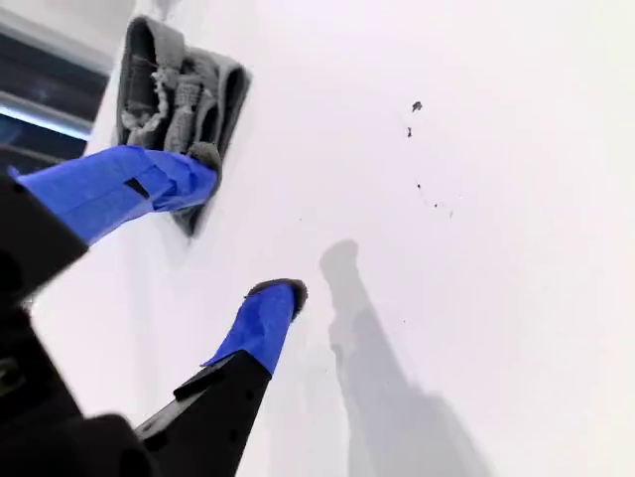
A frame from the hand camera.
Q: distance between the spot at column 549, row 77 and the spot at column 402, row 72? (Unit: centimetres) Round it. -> Approximately 5 centimetres.
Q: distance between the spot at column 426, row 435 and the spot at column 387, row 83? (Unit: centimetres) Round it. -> Approximately 11 centimetres.
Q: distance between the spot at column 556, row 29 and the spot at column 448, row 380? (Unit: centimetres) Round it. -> Approximately 9 centimetres.
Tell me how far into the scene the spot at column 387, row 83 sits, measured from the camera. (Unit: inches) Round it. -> 6 inches.
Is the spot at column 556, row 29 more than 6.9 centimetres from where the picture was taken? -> Yes
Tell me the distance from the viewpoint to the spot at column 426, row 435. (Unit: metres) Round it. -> It's roughly 0.12 metres from the lens.
